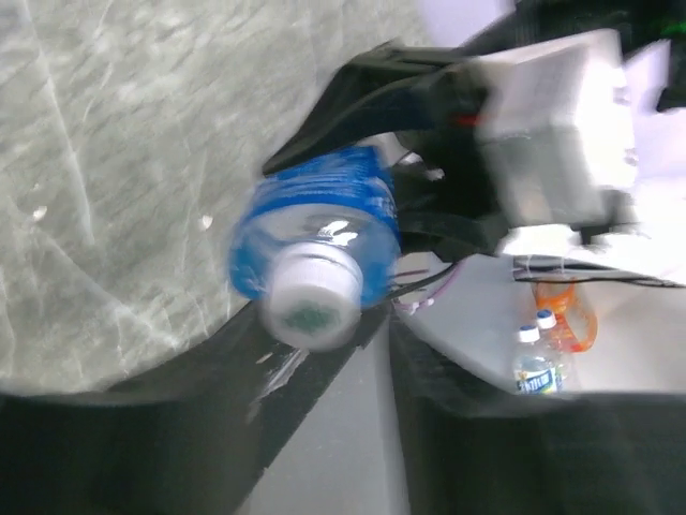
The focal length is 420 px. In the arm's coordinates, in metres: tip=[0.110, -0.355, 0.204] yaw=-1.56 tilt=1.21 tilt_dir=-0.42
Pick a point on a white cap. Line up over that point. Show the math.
White cap: pixel (311, 306)
Going straight down, the gripper lands at: (124, 309)
Error right in the image ≈ -0.016 m, ignoring height (the point only appears right of the landing spot because of the viewpoint)
Error up in the image ≈ 0.001 m
Image right, in the arm's axes = (cos(yaw), sin(yaw)) = (cos(-1.56), sin(-1.56)) = (0.011, -1.000)
Image up, in the arm's axes = (-sin(yaw), cos(yaw)) = (1.000, 0.011)
Move = error right * image right + error up * image up = -0.016 * (0.011, -1.000) + 0.001 * (1.000, 0.011) = (0.001, 0.016) m
New position = tip + move = (0.110, -0.355) + (0.001, 0.016) = (0.111, -0.339) m
Length of the move = sqrt(0.001^2 + 0.016^2) = 0.016 m
Lined up before the move (within 0.02 m)? 0.016 < 0.02, so yes
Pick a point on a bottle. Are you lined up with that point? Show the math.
Bottle: pixel (315, 249)
Going straight down, the gripper lands at: (124, 309)
Error right in the image ≈ -0.012 m, ignoring height (the point only appears right of the landing spot because of the viewpoint)
Error up in the image ≈ 0.020 m
Image right, in the arm's axes = (cos(yaw), sin(yaw)) = (cos(-1.56), sin(-1.56)) = (0.011, -1.000)
Image up, in the arm's axes = (-sin(yaw), cos(yaw)) = (1.000, 0.011)
Move = error right * image right + error up * image up = -0.012 * (0.011, -1.000) + 0.020 * (1.000, 0.011) = (0.020, 0.012) m
New position = tip + move = (0.110, -0.355) + (0.020, 0.012) = (0.130, -0.343) m
Length of the move = sqrt(0.020^2 + 0.012^2) = 0.023 m
Lined up (within 0.02 m)? 0.023 >= 0.02, so no
